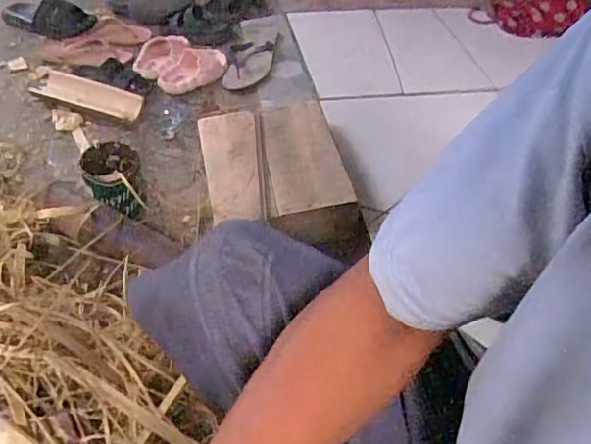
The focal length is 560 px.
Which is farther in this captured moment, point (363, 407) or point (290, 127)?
point (290, 127)

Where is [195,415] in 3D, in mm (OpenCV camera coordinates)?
(-129, 246, 718)

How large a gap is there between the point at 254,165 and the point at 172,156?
0.222m

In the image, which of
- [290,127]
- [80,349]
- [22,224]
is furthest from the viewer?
[290,127]

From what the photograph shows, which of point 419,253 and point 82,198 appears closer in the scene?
point 419,253

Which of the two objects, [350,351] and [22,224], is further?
[22,224]

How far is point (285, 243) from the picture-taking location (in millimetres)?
471

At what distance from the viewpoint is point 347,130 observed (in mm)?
1131

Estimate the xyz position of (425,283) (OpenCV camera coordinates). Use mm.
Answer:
(76, 36, 334)

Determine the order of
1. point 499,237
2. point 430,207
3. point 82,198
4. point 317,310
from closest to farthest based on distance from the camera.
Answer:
point 499,237 → point 430,207 → point 317,310 → point 82,198

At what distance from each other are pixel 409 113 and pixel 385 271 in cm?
85.4

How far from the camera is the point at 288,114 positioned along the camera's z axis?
1.053m

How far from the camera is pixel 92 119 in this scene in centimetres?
108.4

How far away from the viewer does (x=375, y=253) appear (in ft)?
1.212

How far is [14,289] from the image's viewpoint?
0.687 meters

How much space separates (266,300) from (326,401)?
10.8 cm

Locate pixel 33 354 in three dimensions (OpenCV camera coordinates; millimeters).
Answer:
(-324, 164, 677)

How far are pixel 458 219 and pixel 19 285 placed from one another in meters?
0.588

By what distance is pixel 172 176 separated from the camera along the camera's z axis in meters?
1.015

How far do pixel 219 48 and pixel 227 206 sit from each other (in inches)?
21.46

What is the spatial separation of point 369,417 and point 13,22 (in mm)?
1317

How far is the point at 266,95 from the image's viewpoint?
3.948 ft

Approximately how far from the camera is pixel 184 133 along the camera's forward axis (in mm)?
1129
